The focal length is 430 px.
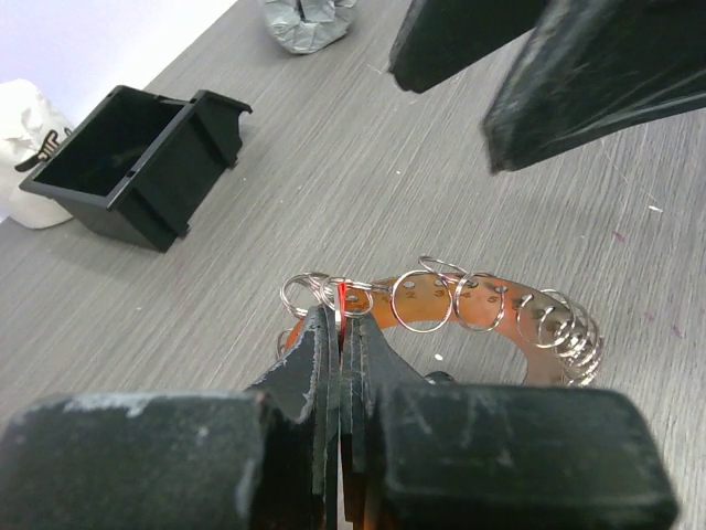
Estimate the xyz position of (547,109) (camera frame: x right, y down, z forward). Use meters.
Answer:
(0.037, -0.030, 0.082)

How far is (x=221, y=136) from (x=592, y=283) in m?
0.34

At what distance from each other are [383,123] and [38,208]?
0.35 m

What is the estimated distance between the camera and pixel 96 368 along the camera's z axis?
33.8 centimetres

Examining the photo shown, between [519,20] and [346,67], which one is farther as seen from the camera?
[346,67]

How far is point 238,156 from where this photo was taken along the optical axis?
17.44 inches

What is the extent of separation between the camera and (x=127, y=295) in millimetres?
373

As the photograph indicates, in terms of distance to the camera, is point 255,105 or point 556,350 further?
point 255,105

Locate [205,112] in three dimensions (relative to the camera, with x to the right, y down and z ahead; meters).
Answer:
(-0.132, -0.138, 0.384)

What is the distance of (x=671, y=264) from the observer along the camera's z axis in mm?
275

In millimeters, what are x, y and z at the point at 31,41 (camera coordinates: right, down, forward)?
(-357, -250, 475)

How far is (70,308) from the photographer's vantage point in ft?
1.25

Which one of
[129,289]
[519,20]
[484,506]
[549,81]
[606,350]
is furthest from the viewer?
[129,289]

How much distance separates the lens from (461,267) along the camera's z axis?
30.9 cm

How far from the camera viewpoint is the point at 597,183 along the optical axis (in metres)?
0.32

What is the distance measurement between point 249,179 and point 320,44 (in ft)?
0.70

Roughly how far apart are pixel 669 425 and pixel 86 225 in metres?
0.48

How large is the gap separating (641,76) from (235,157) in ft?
1.29

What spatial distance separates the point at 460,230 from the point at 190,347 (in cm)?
22.3

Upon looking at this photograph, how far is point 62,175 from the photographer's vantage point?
0.39m

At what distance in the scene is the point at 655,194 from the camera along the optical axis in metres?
0.30

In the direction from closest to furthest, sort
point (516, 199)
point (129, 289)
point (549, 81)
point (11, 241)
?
point (549, 81) < point (516, 199) < point (129, 289) < point (11, 241)

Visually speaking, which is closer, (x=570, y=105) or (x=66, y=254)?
(x=570, y=105)
